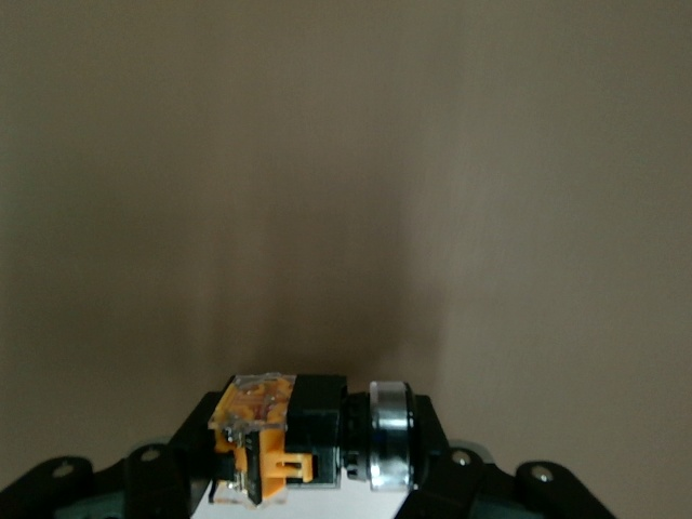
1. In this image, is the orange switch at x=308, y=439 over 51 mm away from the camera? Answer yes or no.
yes
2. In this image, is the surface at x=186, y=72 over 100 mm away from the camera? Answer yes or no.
yes
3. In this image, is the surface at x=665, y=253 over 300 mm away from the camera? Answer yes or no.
no
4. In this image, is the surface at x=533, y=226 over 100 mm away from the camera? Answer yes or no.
yes
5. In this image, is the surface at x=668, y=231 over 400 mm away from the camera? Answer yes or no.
no
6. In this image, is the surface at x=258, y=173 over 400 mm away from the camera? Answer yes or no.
no
